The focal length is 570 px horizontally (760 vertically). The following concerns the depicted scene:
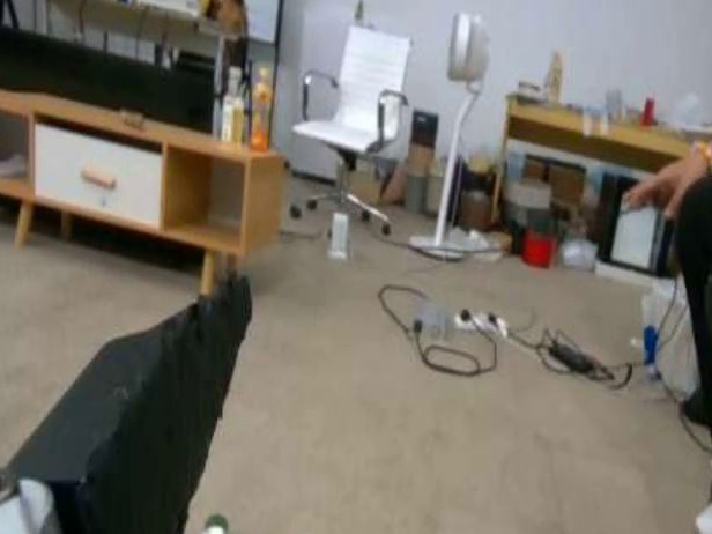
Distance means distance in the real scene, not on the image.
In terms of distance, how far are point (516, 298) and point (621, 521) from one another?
1.521 meters

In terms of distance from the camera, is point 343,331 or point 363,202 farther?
point 363,202

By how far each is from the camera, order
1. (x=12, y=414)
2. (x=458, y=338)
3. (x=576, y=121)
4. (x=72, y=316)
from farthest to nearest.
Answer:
(x=576, y=121)
(x=458, y=338)
(x=72, y=316)
(x=12, y=414)

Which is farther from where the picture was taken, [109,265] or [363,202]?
[363,202]

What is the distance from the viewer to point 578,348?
211.2 centimetres

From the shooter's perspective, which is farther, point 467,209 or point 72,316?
point 467,209

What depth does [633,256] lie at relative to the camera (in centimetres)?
354.0

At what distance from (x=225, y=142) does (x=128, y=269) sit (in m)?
0.486

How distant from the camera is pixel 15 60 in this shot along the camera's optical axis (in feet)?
7.460

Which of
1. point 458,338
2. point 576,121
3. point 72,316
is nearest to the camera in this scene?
point 72,316

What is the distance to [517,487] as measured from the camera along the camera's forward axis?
1242 millimetres

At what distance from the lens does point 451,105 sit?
4644 millimetres

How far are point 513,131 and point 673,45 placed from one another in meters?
1.545

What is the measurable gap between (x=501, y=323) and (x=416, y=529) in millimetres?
1223

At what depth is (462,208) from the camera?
363.4 cm

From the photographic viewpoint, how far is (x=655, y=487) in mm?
1324

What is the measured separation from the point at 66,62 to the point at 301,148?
264.1cm

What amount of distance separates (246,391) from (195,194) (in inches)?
32.03

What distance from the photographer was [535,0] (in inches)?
172.49

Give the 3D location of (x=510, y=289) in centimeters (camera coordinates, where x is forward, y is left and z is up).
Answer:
(276.4, -78.5, -8.7)

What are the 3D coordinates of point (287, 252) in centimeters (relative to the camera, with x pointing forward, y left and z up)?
(265.8, 30.4, 4.6)

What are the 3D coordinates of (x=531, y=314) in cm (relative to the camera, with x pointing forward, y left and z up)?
(246.2, -79.8, -16.4)

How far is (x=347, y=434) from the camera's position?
52.83 inches
